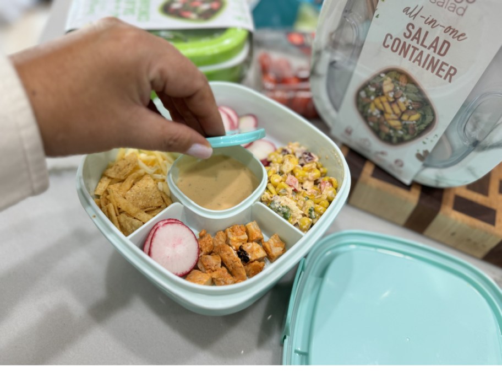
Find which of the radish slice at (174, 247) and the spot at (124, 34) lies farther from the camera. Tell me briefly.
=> The radish slice at (174, 247), by depth.
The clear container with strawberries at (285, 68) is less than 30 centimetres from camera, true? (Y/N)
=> N.
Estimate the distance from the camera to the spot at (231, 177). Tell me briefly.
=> Estimated at 34.5 centimetres.
